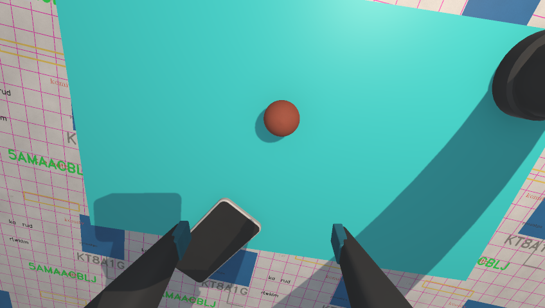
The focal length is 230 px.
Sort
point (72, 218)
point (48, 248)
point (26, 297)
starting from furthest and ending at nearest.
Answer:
1. point (26, 297)
2. point (48, 248)
3. point (72, 218)

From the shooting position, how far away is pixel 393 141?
0.900 feet

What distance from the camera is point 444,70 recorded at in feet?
0.81

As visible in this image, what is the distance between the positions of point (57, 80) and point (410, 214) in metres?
0.47

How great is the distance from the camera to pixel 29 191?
12.70 inches

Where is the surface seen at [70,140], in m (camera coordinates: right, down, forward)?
(-0.260, -0.017, 0.293)

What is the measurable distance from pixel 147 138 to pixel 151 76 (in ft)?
0.25

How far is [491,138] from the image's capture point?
0.878 ft

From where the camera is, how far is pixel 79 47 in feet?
0.83

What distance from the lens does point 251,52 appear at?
0.25 metres

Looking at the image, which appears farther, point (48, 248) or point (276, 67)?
point (48, 248)

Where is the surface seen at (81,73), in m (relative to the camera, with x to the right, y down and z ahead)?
(-0.221, -0.093, 0.263)

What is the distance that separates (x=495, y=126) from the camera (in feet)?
0.86

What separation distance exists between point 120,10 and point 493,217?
0.52 m

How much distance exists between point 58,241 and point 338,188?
0.43 metres

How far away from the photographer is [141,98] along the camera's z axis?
270mm

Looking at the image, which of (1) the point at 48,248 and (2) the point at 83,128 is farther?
(1) the point at 48,248
